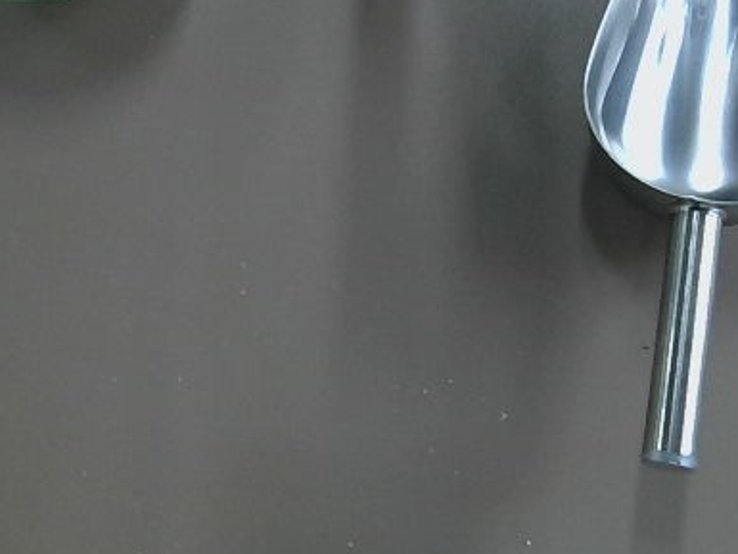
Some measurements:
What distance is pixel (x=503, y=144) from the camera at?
0.377 m
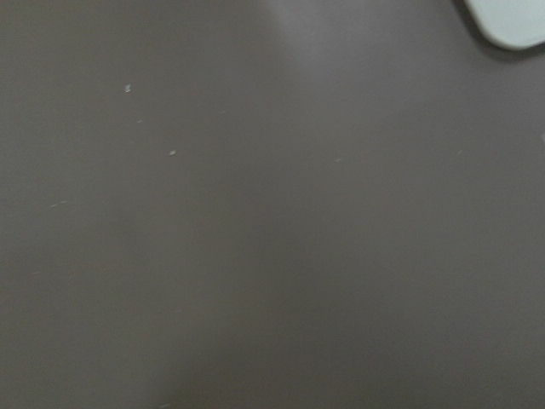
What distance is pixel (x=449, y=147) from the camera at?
0.367 m
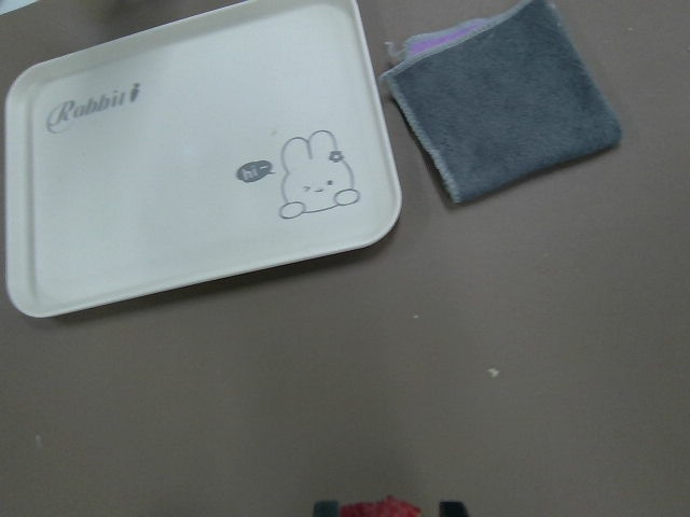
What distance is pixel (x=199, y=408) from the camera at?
0.343 m
